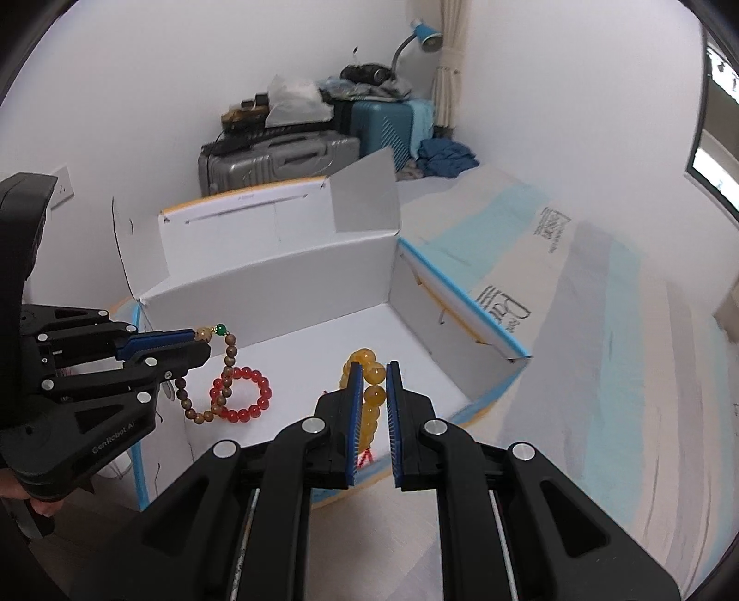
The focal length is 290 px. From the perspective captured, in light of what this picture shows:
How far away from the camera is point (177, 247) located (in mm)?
408

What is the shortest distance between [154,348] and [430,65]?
1264 millimetres

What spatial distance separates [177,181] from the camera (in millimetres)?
631

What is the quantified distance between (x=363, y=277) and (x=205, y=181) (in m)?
0.575

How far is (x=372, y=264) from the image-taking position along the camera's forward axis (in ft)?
1.237

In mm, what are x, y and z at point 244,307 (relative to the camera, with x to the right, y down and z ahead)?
(-158, 7, 310)

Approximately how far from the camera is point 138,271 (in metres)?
0.247

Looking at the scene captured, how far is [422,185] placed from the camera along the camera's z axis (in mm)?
867

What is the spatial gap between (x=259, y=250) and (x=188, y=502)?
0.499 m

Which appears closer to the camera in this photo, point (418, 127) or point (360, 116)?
point (360, 116)

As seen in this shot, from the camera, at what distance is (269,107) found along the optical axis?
1.971 feet

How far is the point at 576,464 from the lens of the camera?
10.23 inches

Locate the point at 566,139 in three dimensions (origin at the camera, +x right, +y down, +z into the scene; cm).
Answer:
(69.1, -59.0, 74.5)

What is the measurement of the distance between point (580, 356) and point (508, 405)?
21.3 centimetres

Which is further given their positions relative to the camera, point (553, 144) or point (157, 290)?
point (553, 144)

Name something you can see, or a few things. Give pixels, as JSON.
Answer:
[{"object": "red bead bracelet", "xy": [243, 395]}]

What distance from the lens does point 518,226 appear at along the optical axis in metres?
0.741

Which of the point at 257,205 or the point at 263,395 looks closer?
the point at 263,395
